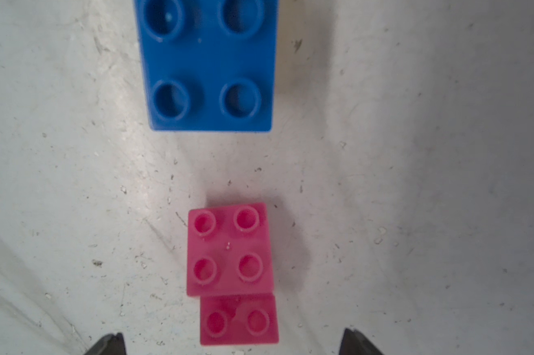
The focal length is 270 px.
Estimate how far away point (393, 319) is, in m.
0.14
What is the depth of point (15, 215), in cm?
13.2
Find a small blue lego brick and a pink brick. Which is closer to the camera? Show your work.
Small blue lego brick: pixel (206, 13), depth ≈ 5.9 cm
Pink brick: pixel (239, 319), depth ≈ 10.7 cm
Comparison: 5.9 < 10.7
Closer to the camera: small blue lego brick
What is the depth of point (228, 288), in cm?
9.6
